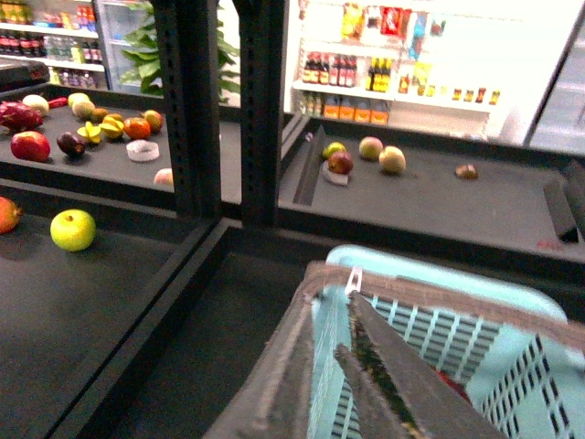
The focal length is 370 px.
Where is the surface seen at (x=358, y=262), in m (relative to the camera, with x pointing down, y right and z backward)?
(0.050, 0.088, -0.484)

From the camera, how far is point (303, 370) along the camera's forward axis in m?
0.074

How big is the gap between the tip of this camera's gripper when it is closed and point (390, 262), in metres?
0.393

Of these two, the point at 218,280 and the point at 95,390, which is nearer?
the point at 95,390

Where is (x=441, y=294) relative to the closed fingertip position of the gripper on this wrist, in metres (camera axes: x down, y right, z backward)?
(0.029, 0.100, -0.162)

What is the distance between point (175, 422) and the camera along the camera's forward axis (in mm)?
476

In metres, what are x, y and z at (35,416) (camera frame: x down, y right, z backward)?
(0.248, -0.331, -0.466)

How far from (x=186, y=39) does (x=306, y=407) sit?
2.203 feet

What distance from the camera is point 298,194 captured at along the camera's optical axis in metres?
1.025

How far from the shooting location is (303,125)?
4.554ft

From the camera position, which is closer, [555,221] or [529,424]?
[529,424]

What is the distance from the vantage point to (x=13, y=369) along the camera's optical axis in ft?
1.711

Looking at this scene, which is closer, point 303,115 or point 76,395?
point 76,395

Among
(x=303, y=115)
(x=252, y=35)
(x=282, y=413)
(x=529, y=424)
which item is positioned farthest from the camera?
(x=303, y=115)

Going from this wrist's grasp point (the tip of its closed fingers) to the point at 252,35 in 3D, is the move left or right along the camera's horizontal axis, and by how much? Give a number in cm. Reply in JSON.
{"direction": "left", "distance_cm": 7.3}

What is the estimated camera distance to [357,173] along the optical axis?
47.21 inches

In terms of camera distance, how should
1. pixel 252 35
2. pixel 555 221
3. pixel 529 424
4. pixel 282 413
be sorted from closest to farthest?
1. pixel 282 413
2. pixel 529 424
3. pixel 252 35
4. pixel 555 221

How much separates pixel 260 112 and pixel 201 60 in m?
0.137

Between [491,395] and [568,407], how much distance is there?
0.145 metres

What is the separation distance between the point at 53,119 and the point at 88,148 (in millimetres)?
358

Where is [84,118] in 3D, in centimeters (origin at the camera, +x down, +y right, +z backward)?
(-42.3, -83.1, -144.9)

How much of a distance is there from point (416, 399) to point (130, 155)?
1.271m

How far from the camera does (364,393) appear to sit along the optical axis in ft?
0.262

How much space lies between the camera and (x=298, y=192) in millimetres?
1033

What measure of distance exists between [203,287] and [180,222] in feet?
0.546

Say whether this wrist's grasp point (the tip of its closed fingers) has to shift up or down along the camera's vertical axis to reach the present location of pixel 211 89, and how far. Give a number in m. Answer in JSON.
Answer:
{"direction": "up", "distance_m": 0.271}

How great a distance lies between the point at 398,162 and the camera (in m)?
1.195
